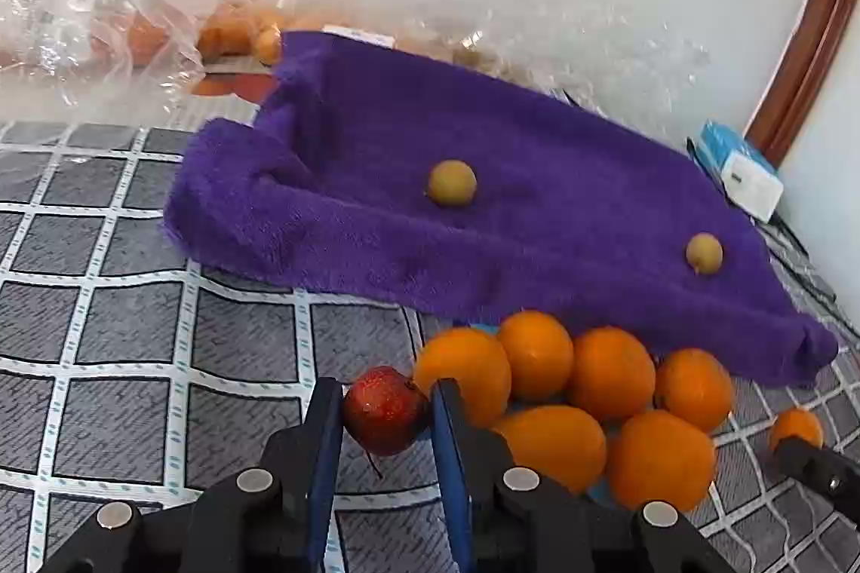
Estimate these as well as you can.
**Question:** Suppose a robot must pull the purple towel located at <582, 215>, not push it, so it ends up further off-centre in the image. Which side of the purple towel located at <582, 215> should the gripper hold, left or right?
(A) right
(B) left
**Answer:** A

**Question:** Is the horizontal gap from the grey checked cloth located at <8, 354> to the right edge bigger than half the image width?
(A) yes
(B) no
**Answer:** A

